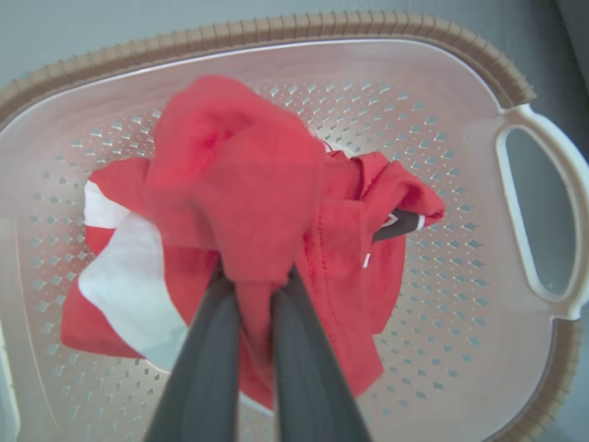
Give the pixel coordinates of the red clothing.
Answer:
(239, 178)

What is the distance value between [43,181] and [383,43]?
204 mm

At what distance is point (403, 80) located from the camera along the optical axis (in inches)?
7.50

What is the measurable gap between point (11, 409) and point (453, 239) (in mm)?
280

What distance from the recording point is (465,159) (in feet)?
0.676

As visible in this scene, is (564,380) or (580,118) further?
(580,118)

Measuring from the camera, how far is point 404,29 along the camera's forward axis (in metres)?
0.157

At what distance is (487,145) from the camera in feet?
0.624

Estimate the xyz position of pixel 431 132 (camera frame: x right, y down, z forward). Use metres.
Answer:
(0.095, -0.061, 0.214)

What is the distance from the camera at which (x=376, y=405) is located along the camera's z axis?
0.204 meters

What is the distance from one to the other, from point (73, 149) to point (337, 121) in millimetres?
186

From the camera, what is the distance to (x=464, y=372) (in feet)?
0.656

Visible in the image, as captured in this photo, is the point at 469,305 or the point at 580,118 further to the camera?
the point at 580,118

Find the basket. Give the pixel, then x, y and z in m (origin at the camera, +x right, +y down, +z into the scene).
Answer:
(239, 38), at (-0.026, -0.087, 0.136)

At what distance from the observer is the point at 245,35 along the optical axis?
0.136 m

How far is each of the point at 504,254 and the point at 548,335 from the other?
0.049 meters

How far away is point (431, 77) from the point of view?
0.605 feet

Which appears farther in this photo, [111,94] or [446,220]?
[446,220]

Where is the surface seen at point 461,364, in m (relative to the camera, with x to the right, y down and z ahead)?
(0.109, 0.094, 0.206)
